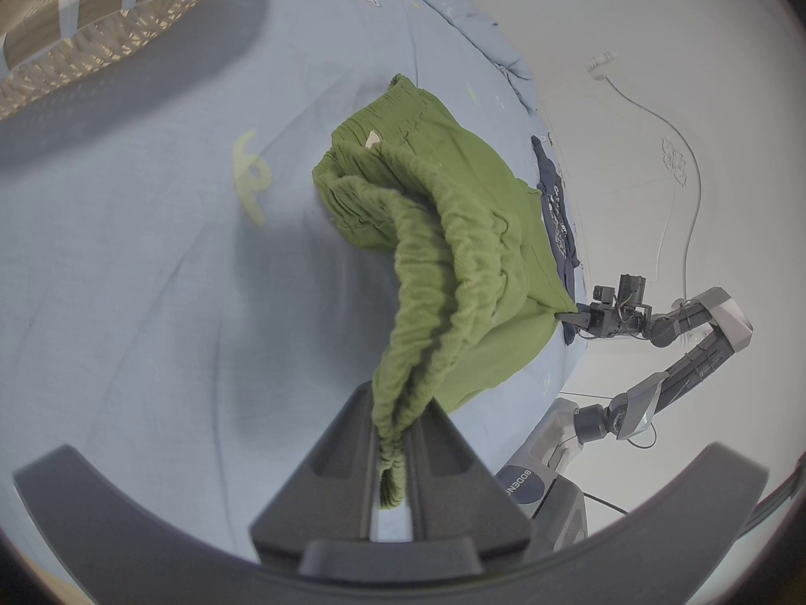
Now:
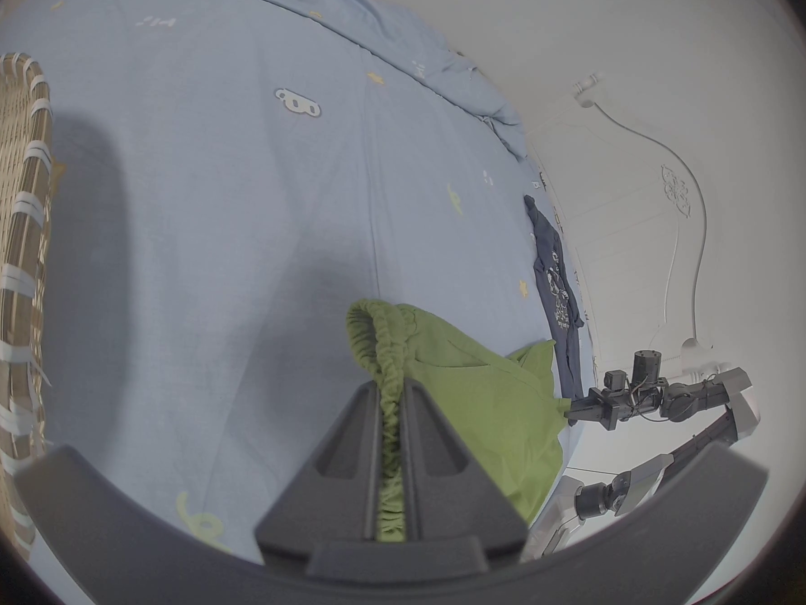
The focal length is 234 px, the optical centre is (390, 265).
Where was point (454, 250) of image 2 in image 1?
[472, 120]
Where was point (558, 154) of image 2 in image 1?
[567, 118]
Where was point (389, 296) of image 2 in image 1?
hidden
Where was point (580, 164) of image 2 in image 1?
[586, 129]
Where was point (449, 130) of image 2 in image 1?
[470, 58]
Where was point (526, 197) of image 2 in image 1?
[533, 137]
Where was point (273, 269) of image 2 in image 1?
[356, 54]
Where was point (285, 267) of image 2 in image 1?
[363, 57]
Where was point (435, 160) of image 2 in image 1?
[459, 67]
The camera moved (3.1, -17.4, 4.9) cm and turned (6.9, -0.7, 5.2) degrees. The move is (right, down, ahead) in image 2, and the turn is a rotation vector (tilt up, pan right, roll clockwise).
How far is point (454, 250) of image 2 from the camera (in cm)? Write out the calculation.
Same point in image 1: (472, 120)
Lens distortion: too large to triangulate
Estimated depth ≈ 28.6 cm
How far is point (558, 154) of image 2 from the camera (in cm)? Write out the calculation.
Same point in image 1: (567, 118)
Lens distortion: too large to triangulate
Estimated depth ≈ 92.7 cm
